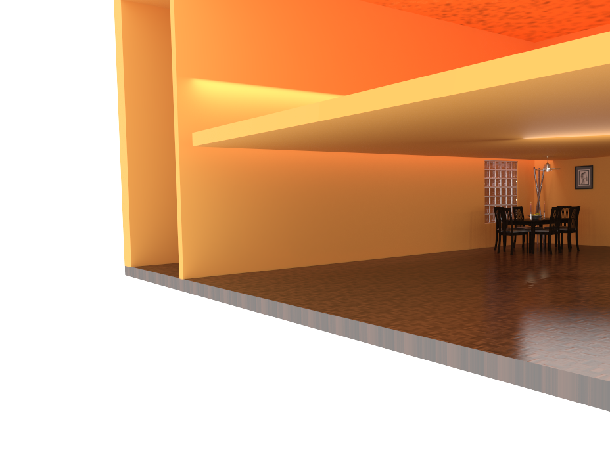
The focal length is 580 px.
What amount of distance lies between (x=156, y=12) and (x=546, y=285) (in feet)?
23.7

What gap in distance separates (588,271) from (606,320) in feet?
10.5

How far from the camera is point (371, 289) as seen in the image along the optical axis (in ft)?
21.3

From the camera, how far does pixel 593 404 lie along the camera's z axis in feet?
10.6

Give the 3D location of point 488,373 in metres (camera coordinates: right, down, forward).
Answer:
(1.20, 0.95, 3.81)

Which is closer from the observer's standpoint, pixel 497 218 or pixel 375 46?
pixel 375 46

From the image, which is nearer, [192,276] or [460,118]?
[460,118]

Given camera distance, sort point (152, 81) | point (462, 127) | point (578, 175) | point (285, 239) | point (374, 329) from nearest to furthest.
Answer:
point (374, 329) → point (462, 127) → point (285, 239) → point (152, 81) → point (578, 175)

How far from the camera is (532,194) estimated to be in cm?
1226

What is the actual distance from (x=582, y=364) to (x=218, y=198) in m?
5.49

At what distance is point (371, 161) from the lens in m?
9.60

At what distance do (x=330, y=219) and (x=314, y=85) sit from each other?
6.79 ft

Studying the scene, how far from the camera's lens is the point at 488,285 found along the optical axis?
6.58 m

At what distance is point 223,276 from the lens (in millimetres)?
7904

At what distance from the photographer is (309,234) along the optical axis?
891 cm

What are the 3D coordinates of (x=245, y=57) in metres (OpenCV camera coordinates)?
(-0.83, -2.39, 8.19)

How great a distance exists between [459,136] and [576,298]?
7.27 ft

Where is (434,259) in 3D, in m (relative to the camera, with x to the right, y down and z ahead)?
(2.11, 0.51, 9.43)

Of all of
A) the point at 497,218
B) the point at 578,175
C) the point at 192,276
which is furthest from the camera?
the point at 578,175

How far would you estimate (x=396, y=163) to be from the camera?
9.94m

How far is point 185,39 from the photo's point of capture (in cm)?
767

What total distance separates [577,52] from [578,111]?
1805mm

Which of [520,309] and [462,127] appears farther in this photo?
[462,127]
